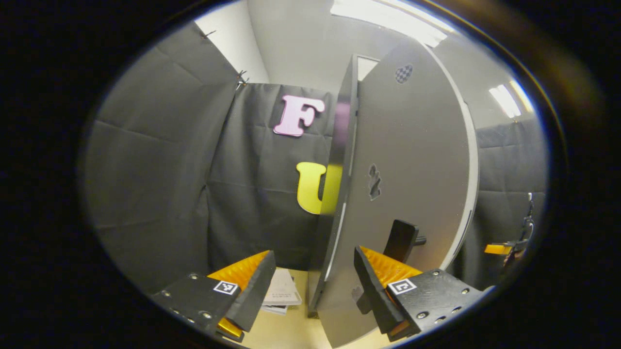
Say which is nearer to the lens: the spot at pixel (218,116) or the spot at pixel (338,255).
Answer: spot at pixel (338,255)
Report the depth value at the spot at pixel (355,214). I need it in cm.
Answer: 30.3
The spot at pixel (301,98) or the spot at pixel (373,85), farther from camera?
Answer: spot at pixel (301,98)
